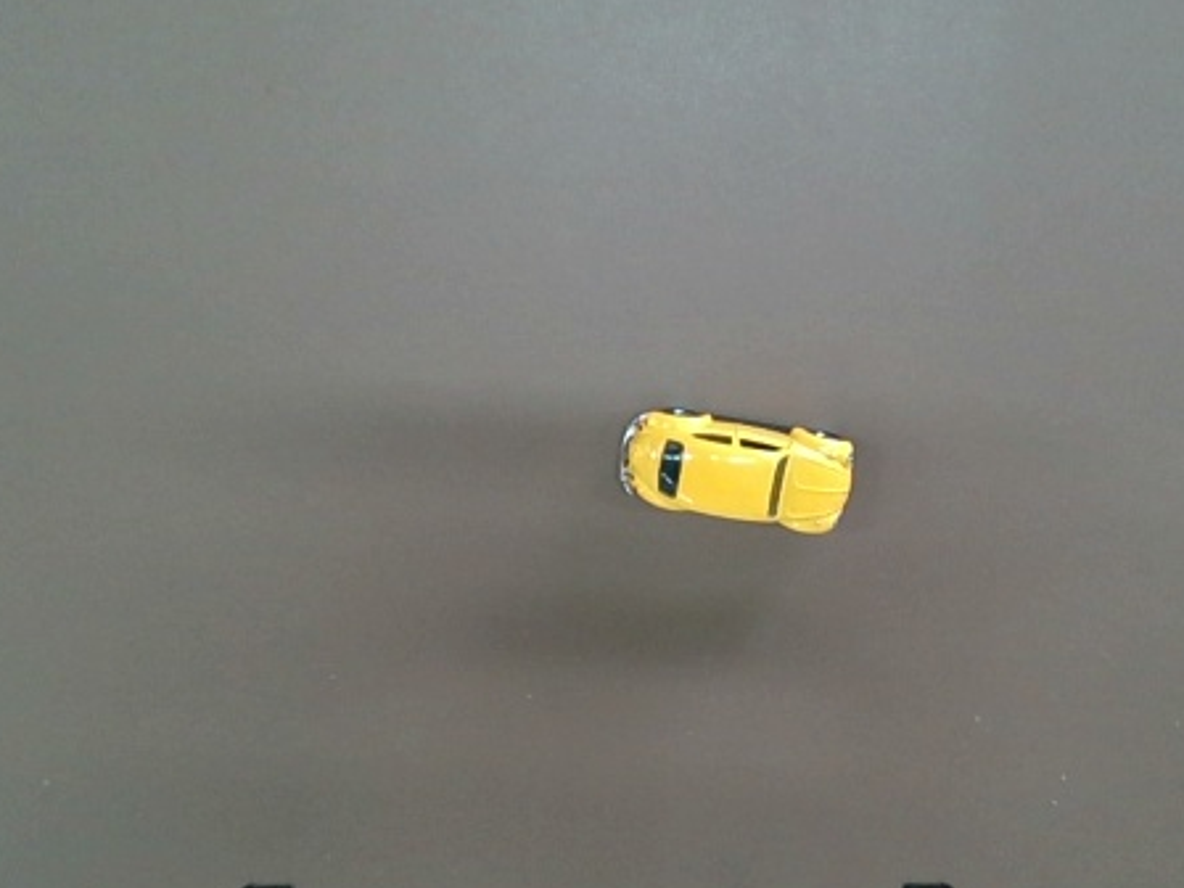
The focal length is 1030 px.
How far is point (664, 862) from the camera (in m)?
0.57
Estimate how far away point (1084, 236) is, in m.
0.47
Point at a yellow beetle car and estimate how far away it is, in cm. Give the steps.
Position in the image: (730, 469)
Edges: (621, 448), (850, 488)
Size in pixels = √((850 − 621)² + (488 − 448)²) = 232 px
Physical size ≈ 10.9 cm
Distance from the camera = focal length × physical size / size in pixels = 1030 × 10.9 / 232 = 48.4 cm
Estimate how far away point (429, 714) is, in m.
0.54
